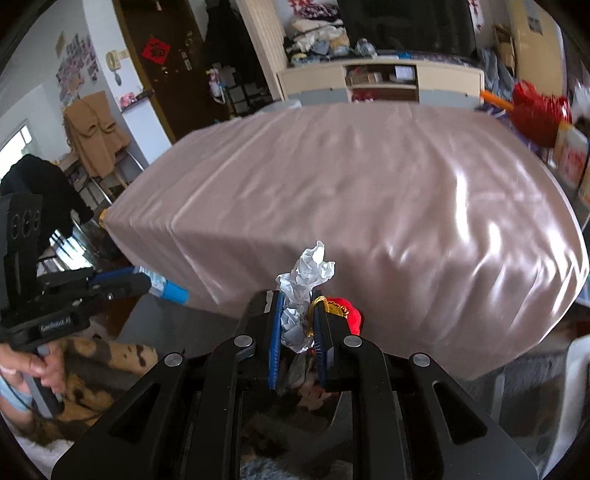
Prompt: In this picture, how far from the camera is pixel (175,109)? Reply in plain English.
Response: The depth of pixel (175,109) is 1785 mm.

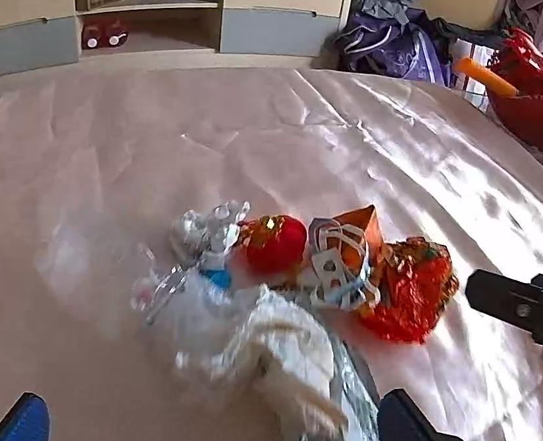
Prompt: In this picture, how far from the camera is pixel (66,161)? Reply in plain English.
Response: The depth of pixel (66,161) is 287 mm.

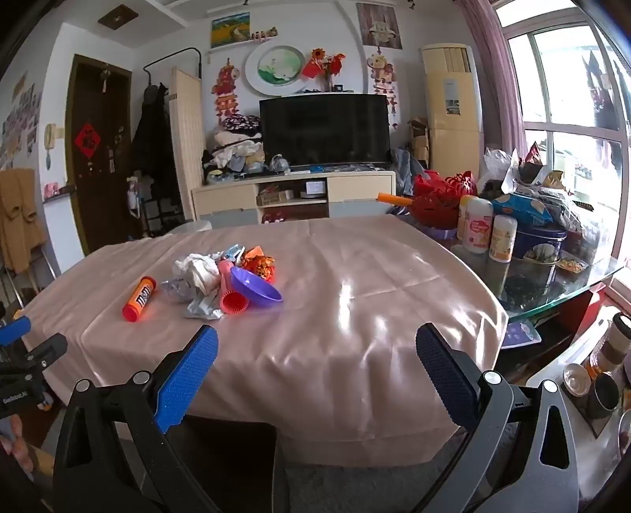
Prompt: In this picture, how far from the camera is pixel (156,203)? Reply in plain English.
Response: The depth of pixel (156,203) is 1949 mm.

